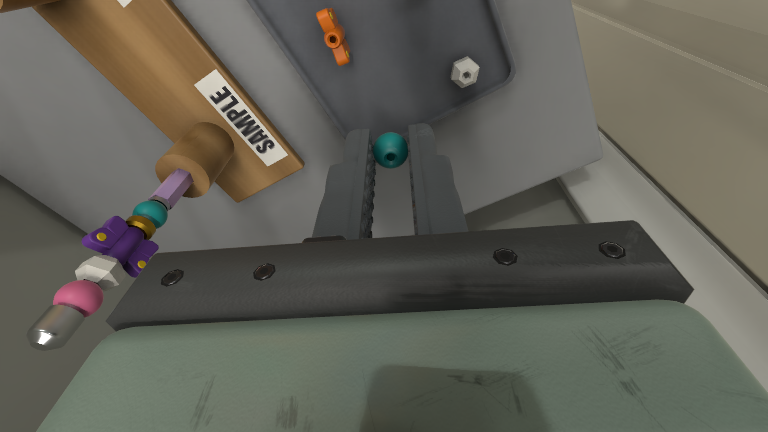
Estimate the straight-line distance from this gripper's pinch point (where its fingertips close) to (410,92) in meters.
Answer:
0.087

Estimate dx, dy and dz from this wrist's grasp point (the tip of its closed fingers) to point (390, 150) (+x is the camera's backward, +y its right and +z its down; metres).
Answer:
(0.013, 0.000, 0.004)

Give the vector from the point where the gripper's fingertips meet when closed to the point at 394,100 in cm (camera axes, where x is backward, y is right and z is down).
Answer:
(-7.4, 0.4, -4.5)

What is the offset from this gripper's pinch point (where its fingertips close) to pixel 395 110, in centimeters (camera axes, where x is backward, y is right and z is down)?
(-7.8, 0.5, -4.0)

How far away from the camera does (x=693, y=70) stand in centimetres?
33.6

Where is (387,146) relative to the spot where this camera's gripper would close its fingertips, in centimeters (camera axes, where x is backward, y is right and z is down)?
(1.3, -0.2, 0.3)

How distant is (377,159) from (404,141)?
0.046ft

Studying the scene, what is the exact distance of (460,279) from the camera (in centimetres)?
6.8

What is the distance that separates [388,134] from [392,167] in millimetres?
14

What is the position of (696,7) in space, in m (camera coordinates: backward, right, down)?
(-0.409, 0.365, -0.243)

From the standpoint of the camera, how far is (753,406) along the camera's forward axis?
0.150 feet

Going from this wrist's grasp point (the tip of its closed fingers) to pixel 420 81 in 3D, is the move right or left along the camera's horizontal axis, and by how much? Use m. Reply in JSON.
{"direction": "right", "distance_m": 0.020}

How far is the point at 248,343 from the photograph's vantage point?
2.40 inches

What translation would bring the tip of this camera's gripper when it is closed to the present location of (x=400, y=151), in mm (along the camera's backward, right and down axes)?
(11, 4, 4)

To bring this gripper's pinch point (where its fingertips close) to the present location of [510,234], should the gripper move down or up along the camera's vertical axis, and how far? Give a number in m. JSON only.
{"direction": "down", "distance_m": 0.036}

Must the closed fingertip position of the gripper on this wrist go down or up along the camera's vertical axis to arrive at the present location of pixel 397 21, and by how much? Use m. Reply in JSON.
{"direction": "up", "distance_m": 0.082}

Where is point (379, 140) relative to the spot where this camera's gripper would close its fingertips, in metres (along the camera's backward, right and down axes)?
(0.010, -0.005, 0.000)

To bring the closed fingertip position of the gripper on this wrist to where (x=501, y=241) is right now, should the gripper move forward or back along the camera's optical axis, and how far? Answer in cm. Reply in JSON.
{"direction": "back", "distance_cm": 8.6}

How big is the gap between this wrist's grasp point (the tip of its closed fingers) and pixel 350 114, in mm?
93

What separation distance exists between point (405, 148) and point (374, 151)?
0.53 inches
